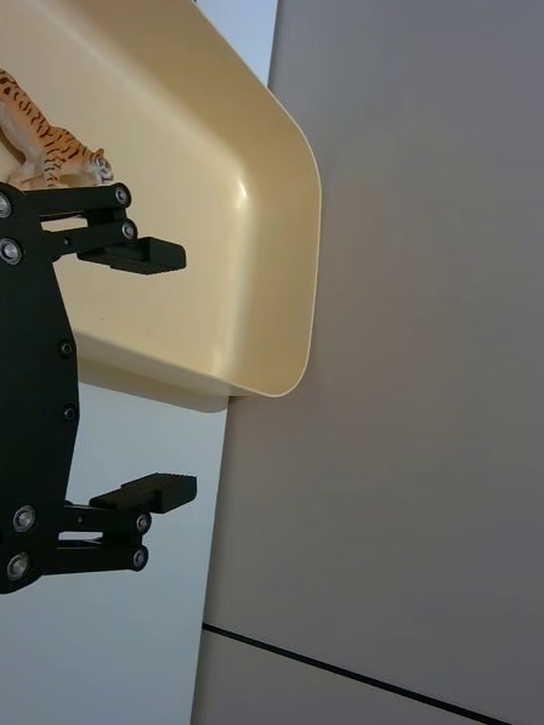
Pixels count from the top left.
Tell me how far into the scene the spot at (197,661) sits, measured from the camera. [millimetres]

379

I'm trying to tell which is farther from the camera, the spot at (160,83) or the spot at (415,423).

spot at (160,83)

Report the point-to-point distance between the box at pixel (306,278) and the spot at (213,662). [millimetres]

327

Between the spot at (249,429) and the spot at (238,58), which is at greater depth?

spot at (249,429)

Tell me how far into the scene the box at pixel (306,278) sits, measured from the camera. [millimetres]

415

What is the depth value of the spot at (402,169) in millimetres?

389

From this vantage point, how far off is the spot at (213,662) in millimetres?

386

